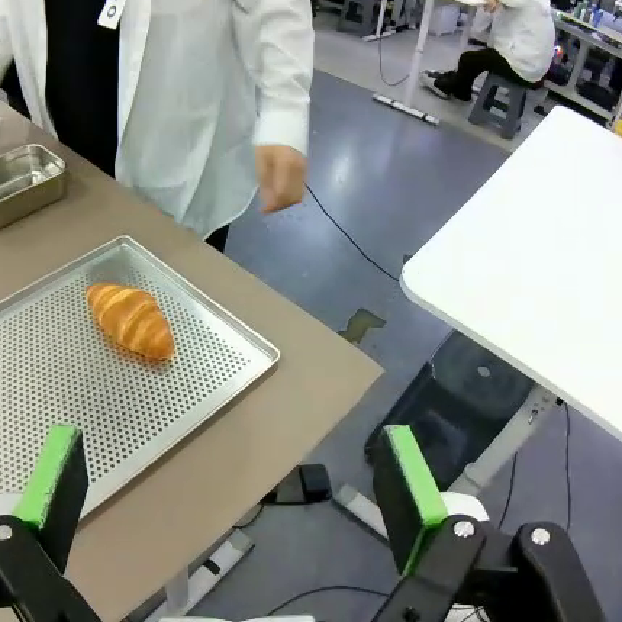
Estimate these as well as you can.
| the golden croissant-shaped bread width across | 7 cm |
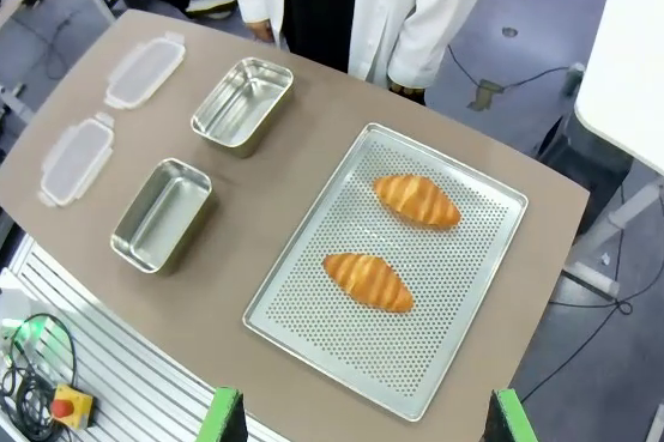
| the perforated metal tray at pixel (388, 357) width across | 31 cm |
